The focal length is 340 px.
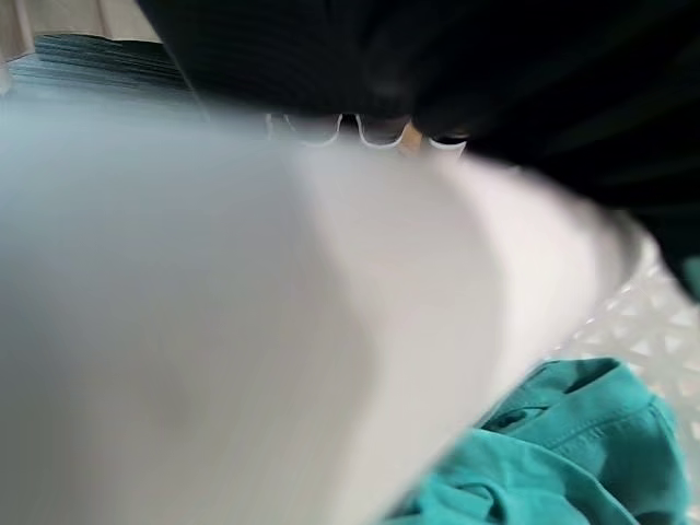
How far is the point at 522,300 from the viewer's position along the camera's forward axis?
82mm

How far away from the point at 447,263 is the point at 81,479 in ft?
0.31

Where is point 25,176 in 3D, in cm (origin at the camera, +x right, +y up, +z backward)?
(-6.7, 2.1, -6.8)

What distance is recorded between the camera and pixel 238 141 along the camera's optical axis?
0.07 metres

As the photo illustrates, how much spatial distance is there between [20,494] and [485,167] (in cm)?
10.3

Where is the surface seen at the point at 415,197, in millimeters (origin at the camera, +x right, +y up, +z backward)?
(13, 20, -79)

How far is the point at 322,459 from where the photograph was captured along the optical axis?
0.218ft

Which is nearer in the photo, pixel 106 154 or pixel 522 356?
pixel 106 154

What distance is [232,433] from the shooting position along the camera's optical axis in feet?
0.26

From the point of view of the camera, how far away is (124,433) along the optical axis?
89mm

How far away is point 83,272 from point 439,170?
0.07 metres

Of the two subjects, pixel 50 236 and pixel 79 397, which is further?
pixel 79 397

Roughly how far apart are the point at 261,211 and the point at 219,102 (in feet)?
0.07

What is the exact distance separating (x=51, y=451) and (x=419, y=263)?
83 mm

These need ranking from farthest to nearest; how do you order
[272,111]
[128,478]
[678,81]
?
[128,478], [272,111], [678,81]

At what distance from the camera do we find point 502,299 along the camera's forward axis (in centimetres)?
8.0

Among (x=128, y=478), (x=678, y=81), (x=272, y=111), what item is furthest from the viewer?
(x=128, y=478)

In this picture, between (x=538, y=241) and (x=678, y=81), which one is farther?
(x=538, y=241)

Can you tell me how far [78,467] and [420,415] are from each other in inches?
3.02

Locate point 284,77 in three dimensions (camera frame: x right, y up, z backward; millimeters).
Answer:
(-12, 32, -54)

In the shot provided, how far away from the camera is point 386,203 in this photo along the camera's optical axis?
0.246 feet

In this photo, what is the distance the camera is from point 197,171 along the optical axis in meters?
0.07

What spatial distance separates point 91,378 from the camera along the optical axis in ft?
0.26
